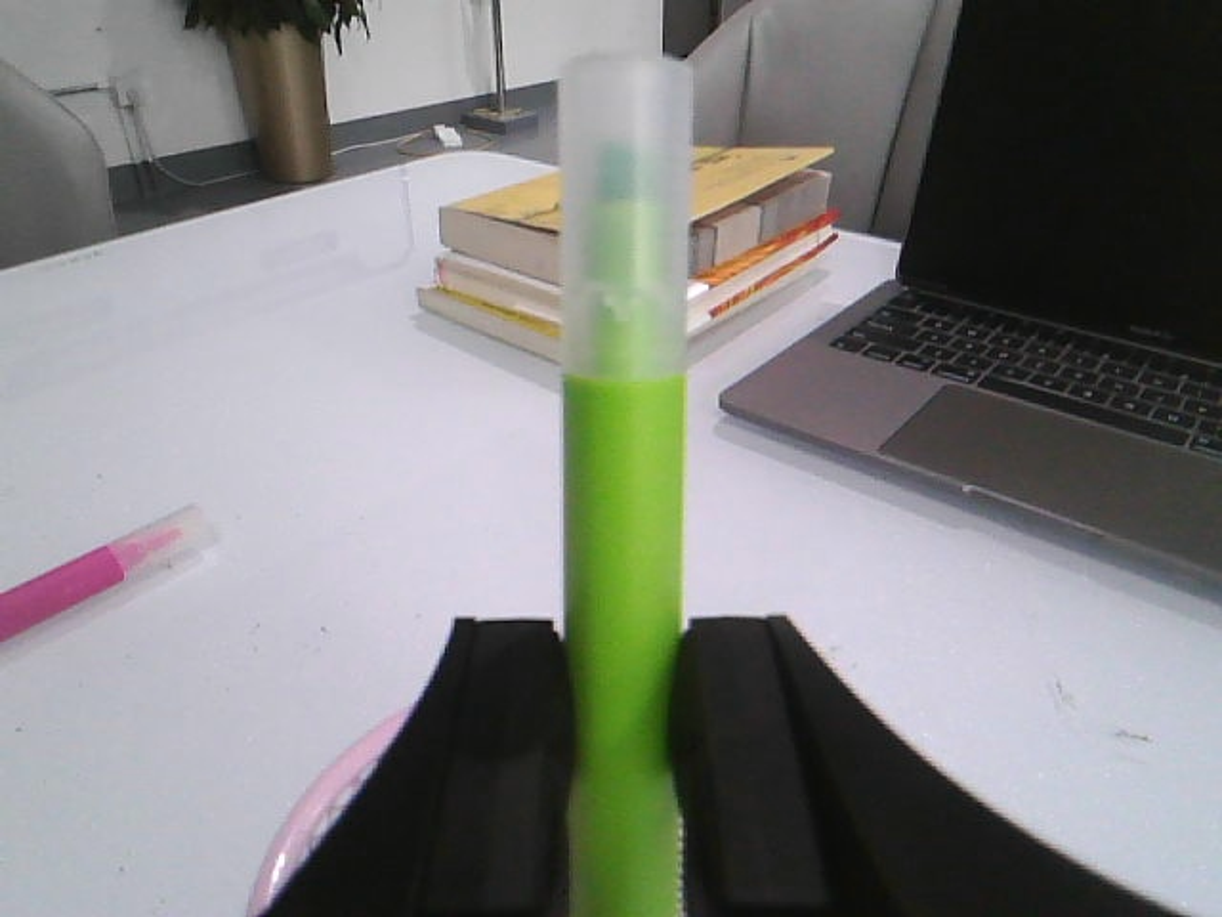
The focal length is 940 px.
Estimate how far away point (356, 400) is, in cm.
47.7
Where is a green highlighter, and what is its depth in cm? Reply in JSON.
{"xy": [625, 106], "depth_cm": 9.4}
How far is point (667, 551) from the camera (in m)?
0.106
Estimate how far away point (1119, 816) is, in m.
0.268
